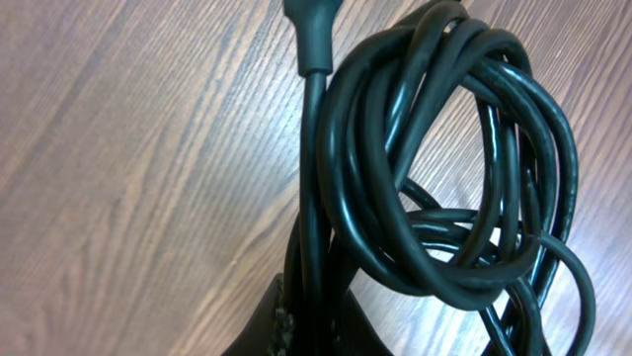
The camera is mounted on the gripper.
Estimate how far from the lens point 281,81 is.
0.289 metres.
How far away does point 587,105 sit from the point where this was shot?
0.285 metres.
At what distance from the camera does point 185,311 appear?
0.289 metres.
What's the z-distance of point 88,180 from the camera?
0.291 metres.
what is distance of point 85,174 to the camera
0.291 metres.
